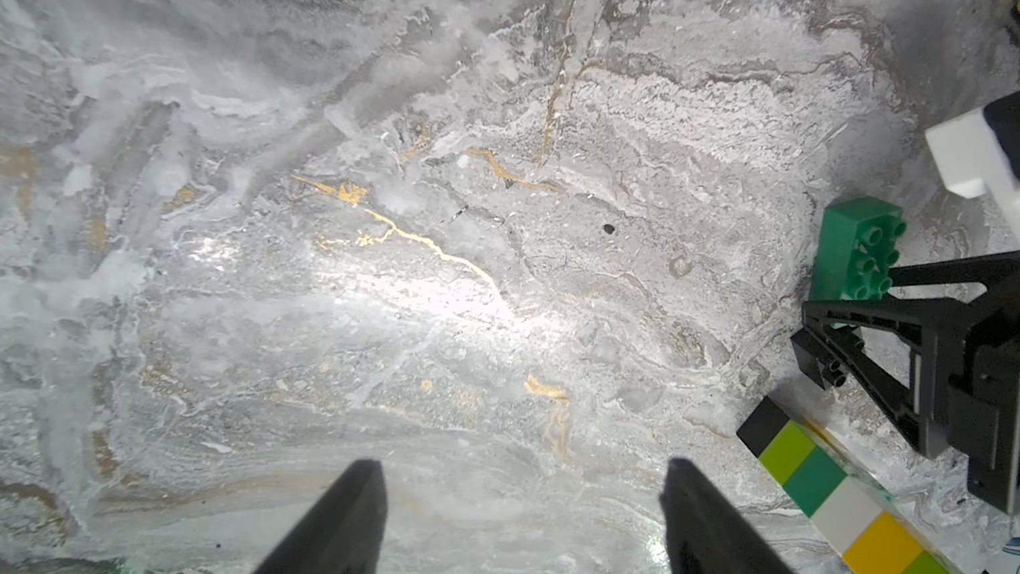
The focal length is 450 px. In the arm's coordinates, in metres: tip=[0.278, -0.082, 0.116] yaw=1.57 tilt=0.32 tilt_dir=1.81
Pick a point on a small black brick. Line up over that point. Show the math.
Small black brick: pixel (823, 364)
Spot straight below the gripper: (448, 261)
Offset right in the picture ≈ 0.210 m
Offset up in the picture ≈ -0.084 m
Picture right, in the arm's axes = (cos(yaw), sin(yaw)) = (cos(1.57), sin(1.57)) = (0.001, 1.000)
Picture up, in the arm's axes = (-sin(yaw), cos(yaw)) = (-1.000, 0.001)
Move = offset right · picture right + offset up · picture up = 0.210 · (0.001, 1.000) + (-0.084) · (-1.000, 0.001) = (0.084, 0.210) m
Target = tip + move = (0.278, -0.082) + (0.084, 0.210) = (0.362, 0.128) m
Length of the move = √(0.084² + 0.210²) = 0.226 m
Lined up before the move (within 0.02 m)? 0.226 ≥ 0.02, so no
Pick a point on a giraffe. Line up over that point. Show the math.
Giraffe: pixel (856, 519)
Spot straight below the gripper: (448, 261)
Offset right in the picture ≈ 0.188 m
Offset up in the picture ≈ -0.132 m
Picture right, in the arm's axes = (cos(yaw), sin(yaw)) = (cos(1.57), sin(1.57)) = (0.001, 1.000)
Picture up, in the arm's axes = (-sin(yaw), cos(yaw)) = (-1.000, 0.001)
Move = offset right · picture right + offset up · picture up = 0.188 · (0.001, 1.000) + (-0.132) · (-1.000, 0.001) = (0.132, 0.188) m
Target = tip + move = (0.278, -0.082) + (0.132, 0.188) = (0.410, 0.106) m
Length of the move = √(0.132² + 0.188²) = 0.230 m
Lined up before the move (within 0.02 m)? 0.230 ≥ 0.02, so no
